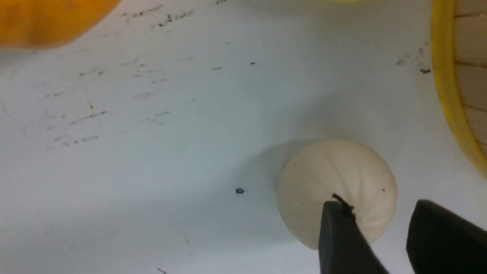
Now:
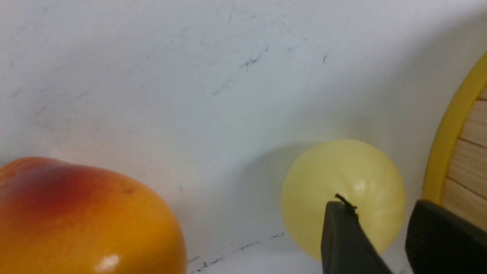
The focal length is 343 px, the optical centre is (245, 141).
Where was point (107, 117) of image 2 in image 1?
out of view
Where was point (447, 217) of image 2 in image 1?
on the gripper
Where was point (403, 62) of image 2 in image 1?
out of view
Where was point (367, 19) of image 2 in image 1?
out of view
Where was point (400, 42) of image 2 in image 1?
out of view
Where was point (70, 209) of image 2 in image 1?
out of view
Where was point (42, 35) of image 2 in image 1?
out of view
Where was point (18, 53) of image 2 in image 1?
out of view
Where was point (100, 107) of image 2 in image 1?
out of view
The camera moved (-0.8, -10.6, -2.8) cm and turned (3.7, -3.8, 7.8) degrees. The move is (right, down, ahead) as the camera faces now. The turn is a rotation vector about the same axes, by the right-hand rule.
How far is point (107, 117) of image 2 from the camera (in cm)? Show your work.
Same point in image 1: out of view, so can't triangulate
Estimated depth ≈ 16.0 cm
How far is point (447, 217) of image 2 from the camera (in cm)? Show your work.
Same point in image 1: it moves with the camera, so can't triangulate
Estimated depth ≈ 10.2 cm
